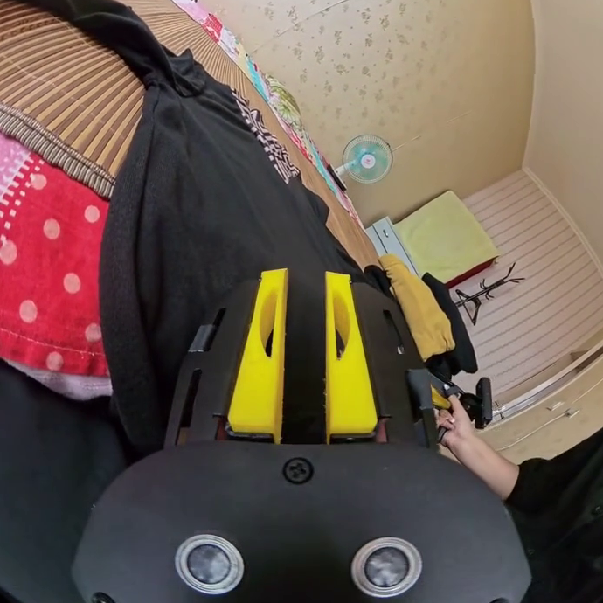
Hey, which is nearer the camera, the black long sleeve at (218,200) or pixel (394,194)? The black long sleeve at (218,200).
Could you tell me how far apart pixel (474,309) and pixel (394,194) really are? 1.63 m.
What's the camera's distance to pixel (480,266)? 2.35 m.
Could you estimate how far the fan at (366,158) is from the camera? 1.78 m.
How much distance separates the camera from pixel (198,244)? 0.16 m.
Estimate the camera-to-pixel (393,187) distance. 2.47 m.
